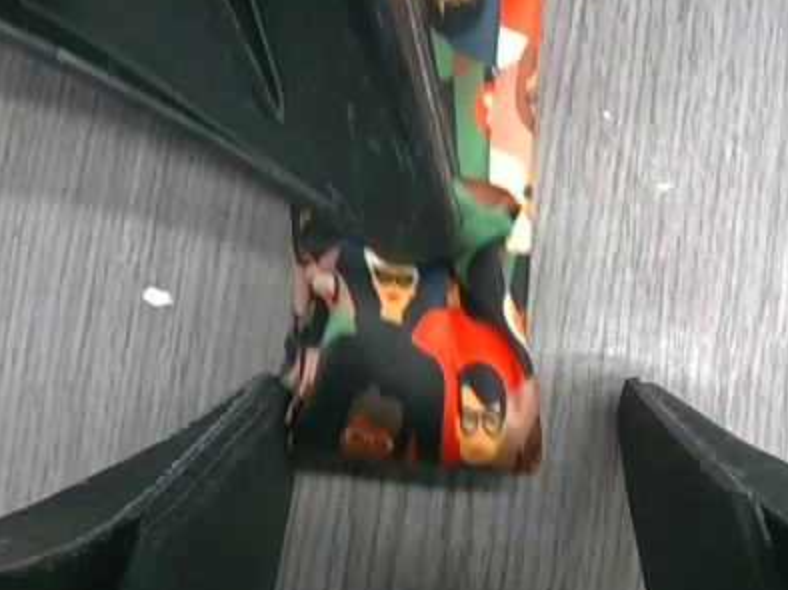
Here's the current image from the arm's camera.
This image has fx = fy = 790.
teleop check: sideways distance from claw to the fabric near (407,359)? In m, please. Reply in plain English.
0.009 meters to the left, roughly.
